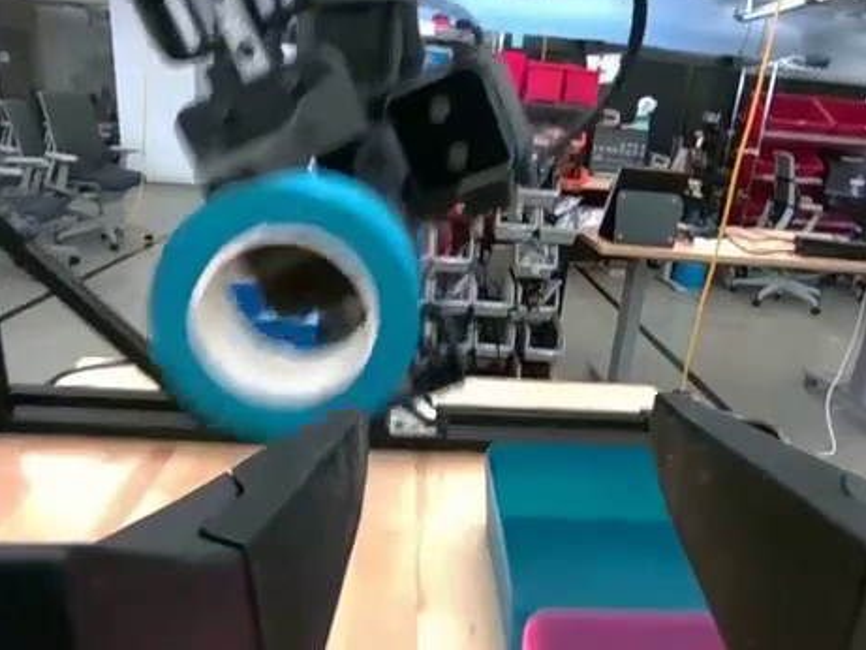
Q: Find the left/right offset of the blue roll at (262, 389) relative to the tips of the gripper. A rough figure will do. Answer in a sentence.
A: To be in line with the blue roll, the fingertips should slide 5 cm left.
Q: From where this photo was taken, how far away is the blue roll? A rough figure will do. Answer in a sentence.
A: The z-distance from the camera to the blue roll is 14 cm.
